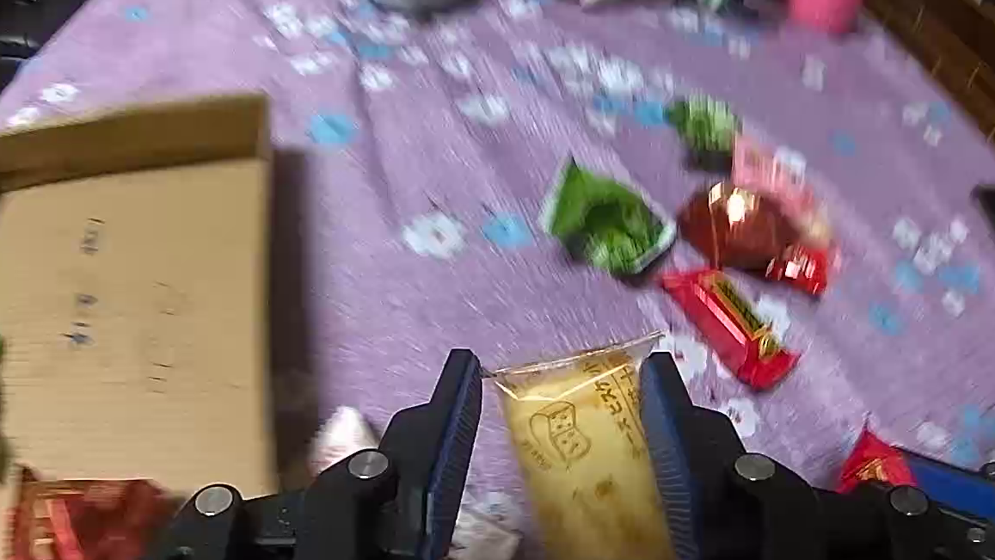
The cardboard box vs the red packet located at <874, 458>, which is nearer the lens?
the red packet
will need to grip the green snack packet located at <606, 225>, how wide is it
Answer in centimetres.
4 cm
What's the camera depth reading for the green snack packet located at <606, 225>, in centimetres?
23 cm
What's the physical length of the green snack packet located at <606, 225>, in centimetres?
6 cm
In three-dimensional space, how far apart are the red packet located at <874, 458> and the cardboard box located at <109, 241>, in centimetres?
32 cm
